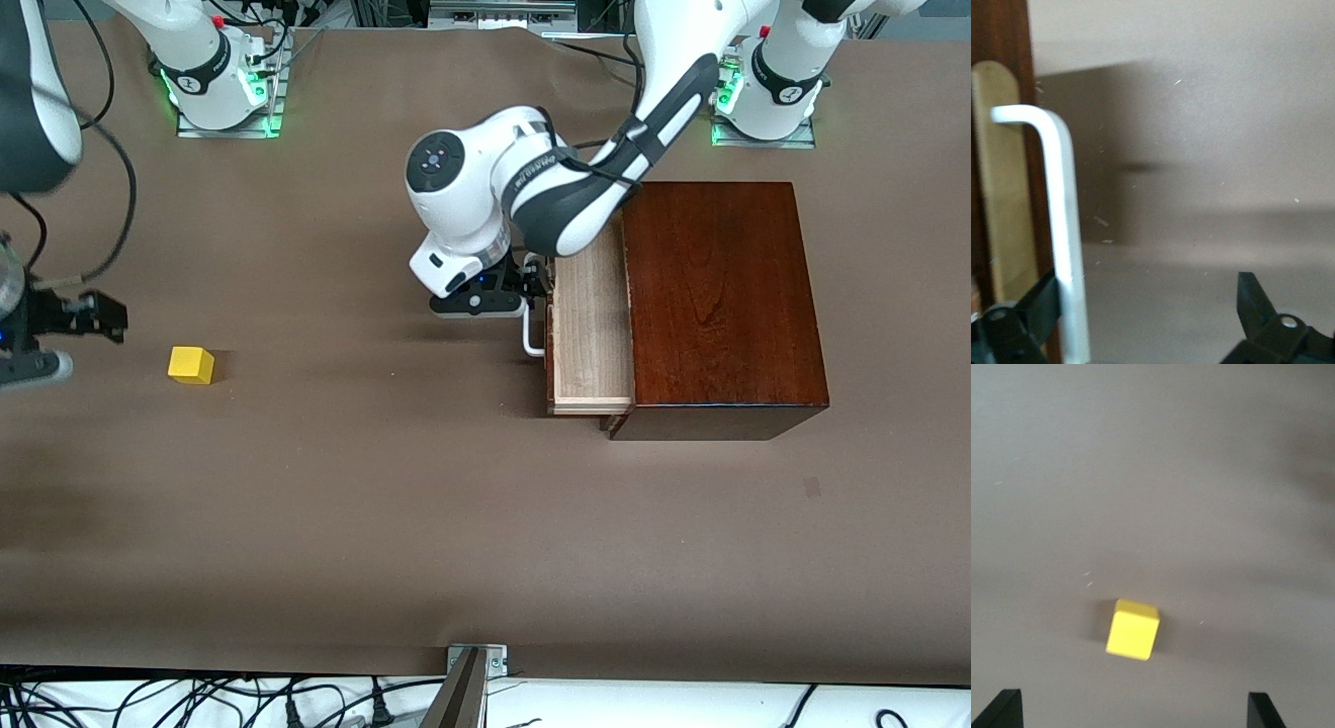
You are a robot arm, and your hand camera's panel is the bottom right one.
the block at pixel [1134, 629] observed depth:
428 mm
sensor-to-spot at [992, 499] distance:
443 mm
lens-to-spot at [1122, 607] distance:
441 mm
